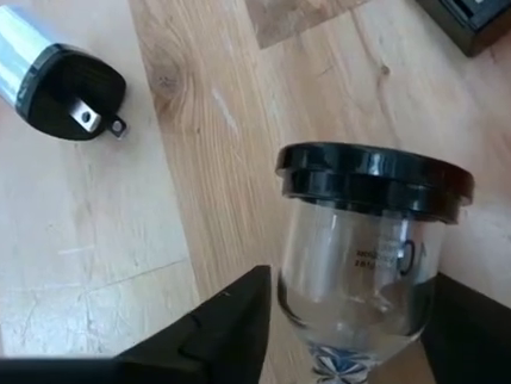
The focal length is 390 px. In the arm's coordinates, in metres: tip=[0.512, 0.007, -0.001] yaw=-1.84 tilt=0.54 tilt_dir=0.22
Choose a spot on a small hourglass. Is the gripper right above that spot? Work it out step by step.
Small hourglass: at (379, 197)
Going straight down, the gripper lands at: (344, 281)
Gap right in the image ≈ 0.014 m
Gap up in the image ≈ 0.018 m
Image right, in the arm's axes = (cos(yaw), sin(yaw)) = (cos(-1.84), sin(-1.84)) = (-0.266, -0.964)
Image up, in the arm's axes = (-sin(yaw), cos(yaw)) = (0.964, -0.266)
Move = gap right × image right + gap up × image up = 0.014 × (-0.266, -0.964) + 0.018 × (0.964, -0.266) = (0.014, -0.018) m
Goal = tip + move = (0.512, 0.007) + (0.014, -0.018) = (0.526, -0.011) m
Distance to move = √(0.014² + (-0.018)²) = 0.023 m
Lined up (within 0.02 m)? 0.023 ≥ 0.02, so no
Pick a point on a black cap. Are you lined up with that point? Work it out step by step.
Black cap: at (357, 178)
Going straight down, the gripper lands at: (344, 281)
Gap right in the image ≈ 0.010 m
Gap up in the image ≈ 0.021 m
Image right, in the arm's axes = (cos(yaw), sin(yaw)) = (cos(-1.84), sin(-1.84)) = (-0.266, -0.964)
Image up, in the arm's axes = (-sin(yaw), cos(yaw)) = (0.964, -0.266)
Move = gap right × image right + gap up × image up = 0.010 × (-0.266, -0.964) + 0.021 × (0.964, -0.266) = (0.018, -0.015) m
Goal = tip + move = (0.512, 0.007) + (0.018, -0.015) = (0.530, -0.008) m
Distance to move = √(0.018² + (-0.015)²) = 0.023 m
Lined up (within 0.02 m)? 0.023 ≥ 0.02, so no
